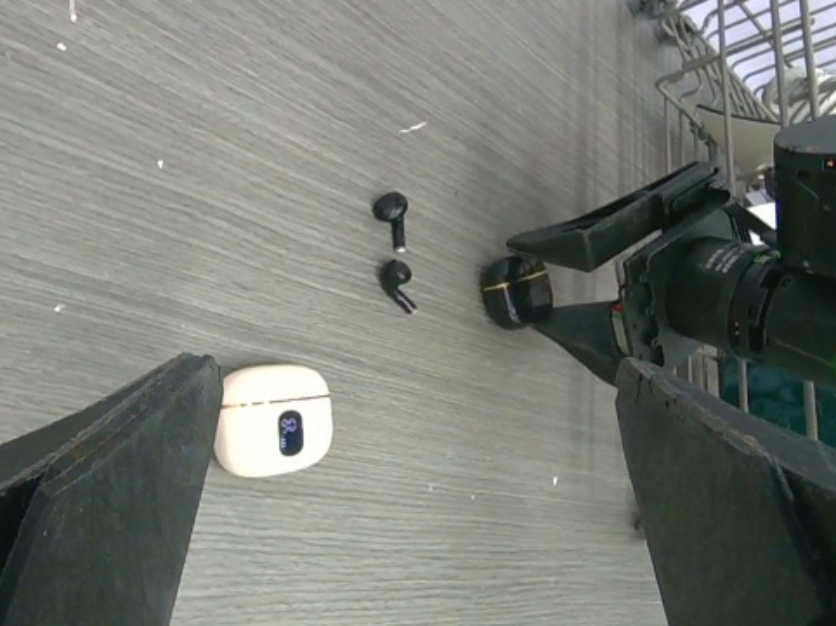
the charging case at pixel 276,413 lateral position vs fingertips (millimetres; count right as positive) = -59
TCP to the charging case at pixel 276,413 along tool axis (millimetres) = 55
